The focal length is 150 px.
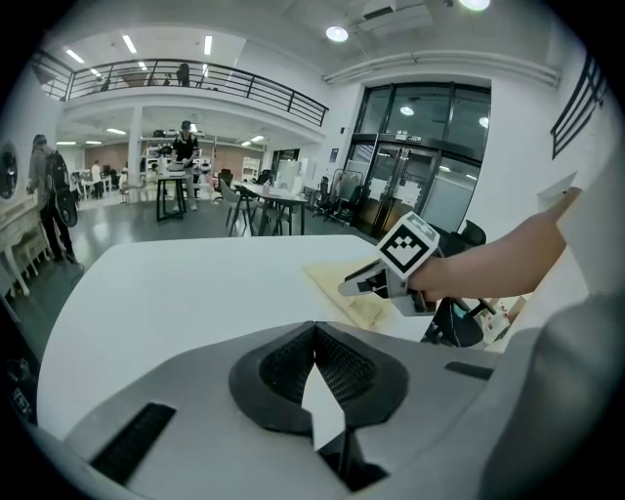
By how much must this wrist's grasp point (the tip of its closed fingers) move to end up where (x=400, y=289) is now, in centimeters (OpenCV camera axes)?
(12.2, 0.7, 8.9)

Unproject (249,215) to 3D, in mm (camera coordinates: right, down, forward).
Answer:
(-929, -492, 2012)

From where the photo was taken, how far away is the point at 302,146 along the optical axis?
535.9 cm

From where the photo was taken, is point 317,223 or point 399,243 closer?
point 399,243

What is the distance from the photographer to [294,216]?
12.863 ft

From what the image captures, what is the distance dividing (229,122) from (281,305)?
5842 mm

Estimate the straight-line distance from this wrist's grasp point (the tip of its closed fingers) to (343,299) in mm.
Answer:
286

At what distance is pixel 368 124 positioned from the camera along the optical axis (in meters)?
3.55

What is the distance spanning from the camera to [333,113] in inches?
155.08

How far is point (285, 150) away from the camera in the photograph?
5.98m

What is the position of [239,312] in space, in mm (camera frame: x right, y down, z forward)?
(-148, 126, 266)

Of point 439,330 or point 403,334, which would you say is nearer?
point 403,334

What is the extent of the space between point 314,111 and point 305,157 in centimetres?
176.1

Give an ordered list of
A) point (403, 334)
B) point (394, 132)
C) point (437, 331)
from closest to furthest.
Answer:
point (403, 334) < point (437, 331) < point (394, 132)

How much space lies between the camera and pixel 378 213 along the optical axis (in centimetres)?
367.8

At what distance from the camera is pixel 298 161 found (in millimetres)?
5034

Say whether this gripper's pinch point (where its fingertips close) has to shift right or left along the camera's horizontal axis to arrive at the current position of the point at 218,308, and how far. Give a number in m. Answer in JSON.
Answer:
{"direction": "left", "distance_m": 0.200}

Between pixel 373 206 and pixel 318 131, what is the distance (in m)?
3.15

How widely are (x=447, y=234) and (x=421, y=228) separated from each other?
1.09 meters

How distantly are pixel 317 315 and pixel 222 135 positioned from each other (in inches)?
302.93

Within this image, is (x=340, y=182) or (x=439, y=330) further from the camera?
(x=340, y=182)

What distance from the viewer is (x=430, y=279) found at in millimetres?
181

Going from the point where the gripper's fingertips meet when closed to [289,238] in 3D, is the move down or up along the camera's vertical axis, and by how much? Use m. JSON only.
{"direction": "up", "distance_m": 0.099}

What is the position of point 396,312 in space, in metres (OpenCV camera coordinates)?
(0.236, 0.182, 0.369)

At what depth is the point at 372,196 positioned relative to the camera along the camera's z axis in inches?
148.15

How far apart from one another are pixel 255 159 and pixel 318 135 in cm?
403.1

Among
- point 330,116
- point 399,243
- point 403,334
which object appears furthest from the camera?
point 330,116
